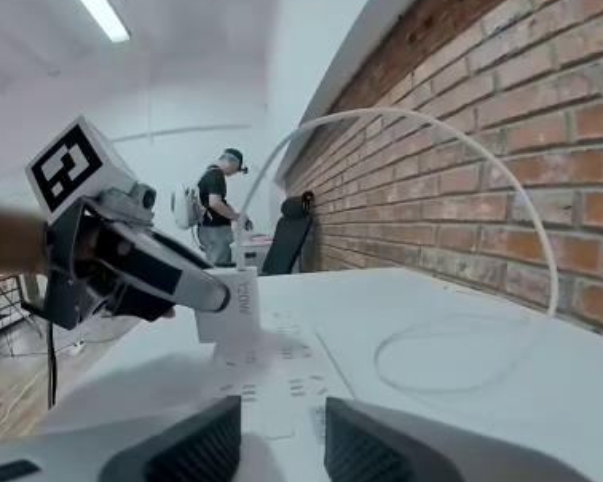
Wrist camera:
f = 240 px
Of pixel (109, 166) and pixel (163, 343), nearest the camera position is pixel (109, 166).
Of pixel (91, 313) and pixel (498, 221), the shallower in depth is pixel (91, 313).
Depth-wise, of pixel (115, 388) and pixel (281, 230), the nearer is pixel (115, 388).
The distance from the camera to pixel (359, 465) is 6.1 centimeters.
A string stretched from pixel (163, 343) to pixel (109, 166) would measure 19.3 centimeters.
Measured in 3D, the distance from pixel (498, 221) to pixel (281, 230) is 145.2 centimeters.
